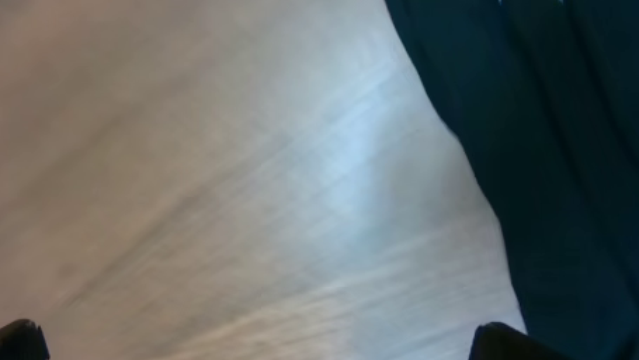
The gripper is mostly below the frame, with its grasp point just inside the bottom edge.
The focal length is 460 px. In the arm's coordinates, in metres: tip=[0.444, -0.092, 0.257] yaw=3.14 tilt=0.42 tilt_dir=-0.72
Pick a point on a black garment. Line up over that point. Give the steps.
Black garment: at (568, 82)
Spot straight below the gripper: (372, 172)
Offset right in the picture: about 0.116 m
Offset up in the picture: about 0.064 m
Picture right, in the arm's axes = (cos(yaw), sin(yaw)) = (cos(3.14), sin(3.14)) = (-1.000, 0.002)
Picture up, in the arm's axes = (-sin(yaw), cos(yaw)) = (-0.002, -1.000)
Move = offset right * picture right + offset up * picture up = 0.116 * (-1.000, 0.002) + 0.064 * (-0.002, -1.000) = (-0.116, -0.064) m
Target = tip + move = (0.444, -0.092) + (-0.116, -0.064) = (0.328, -0.156) m
Distance to move = sqrt((-0.116)^2 + (-0.064)^2) = 0.132 m
Lined up to begin with (within 0.02 m)? 0.132 >= 0.02, so no
